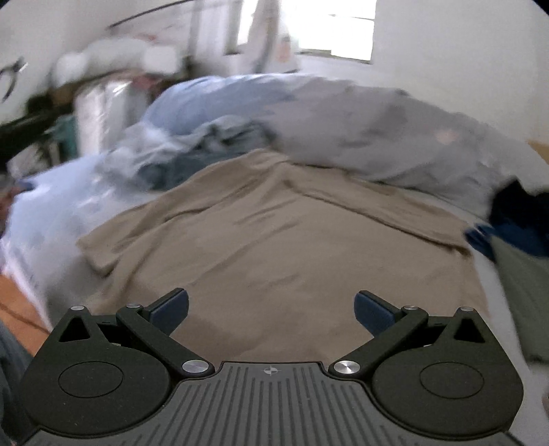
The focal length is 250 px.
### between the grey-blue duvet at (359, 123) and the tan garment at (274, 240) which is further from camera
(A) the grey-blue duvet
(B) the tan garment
(A) the grey-blue duvet

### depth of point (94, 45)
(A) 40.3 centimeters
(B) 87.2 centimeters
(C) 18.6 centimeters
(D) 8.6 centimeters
(B) 87.2 centimeters

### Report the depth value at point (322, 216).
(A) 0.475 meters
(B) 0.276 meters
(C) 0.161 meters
(A) 0.475 meters

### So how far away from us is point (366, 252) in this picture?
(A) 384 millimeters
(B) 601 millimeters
(A) 384 millimeters

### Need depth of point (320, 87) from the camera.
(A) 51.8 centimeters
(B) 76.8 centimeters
(B) 76.8 centimeters

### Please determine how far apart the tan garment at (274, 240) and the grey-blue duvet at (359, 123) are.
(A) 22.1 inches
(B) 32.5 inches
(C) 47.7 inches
(A) 22.1 inches

